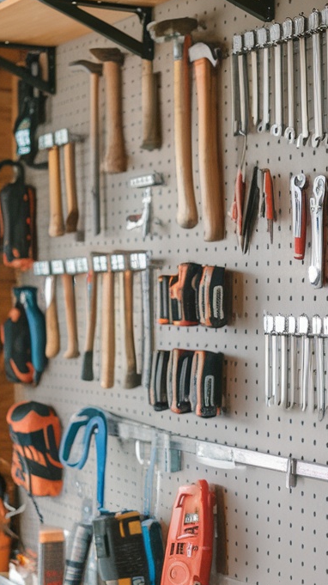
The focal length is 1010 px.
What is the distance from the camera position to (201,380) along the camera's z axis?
2871 mm

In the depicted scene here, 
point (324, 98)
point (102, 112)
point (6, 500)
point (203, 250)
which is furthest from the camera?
point (6, 500)

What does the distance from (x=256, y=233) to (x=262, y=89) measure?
1.28 ft

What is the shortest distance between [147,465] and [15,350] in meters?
0.95

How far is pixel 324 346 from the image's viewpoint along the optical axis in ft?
8.37

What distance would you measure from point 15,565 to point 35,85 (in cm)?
190

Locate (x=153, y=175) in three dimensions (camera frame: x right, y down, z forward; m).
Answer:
(-0.03, -0.37, 3.25)

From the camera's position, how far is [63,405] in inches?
153

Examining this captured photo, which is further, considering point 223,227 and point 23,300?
point 23,300

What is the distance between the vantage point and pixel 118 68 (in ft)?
11.4

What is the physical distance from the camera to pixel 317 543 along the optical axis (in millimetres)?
2560

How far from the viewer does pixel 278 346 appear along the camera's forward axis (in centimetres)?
269

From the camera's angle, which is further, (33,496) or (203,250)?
(33,496)

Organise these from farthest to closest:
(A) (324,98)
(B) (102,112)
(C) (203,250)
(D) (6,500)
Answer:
(D) (6,500) → (B) (102,112) → (C) (203,250) → (A) (324,98)

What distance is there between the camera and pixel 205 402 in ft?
9.41

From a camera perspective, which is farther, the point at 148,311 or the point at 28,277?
the point at 28,277

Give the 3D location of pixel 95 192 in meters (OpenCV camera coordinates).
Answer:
(-0.24, -0.35, 3.57)

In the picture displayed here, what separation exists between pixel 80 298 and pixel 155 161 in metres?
0.74

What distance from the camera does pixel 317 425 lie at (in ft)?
8.43

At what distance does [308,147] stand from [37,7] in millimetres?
1174

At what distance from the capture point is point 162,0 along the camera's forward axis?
322cm

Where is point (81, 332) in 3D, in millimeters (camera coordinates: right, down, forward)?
(-312, 152, 3806)

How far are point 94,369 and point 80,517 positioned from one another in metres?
0.57
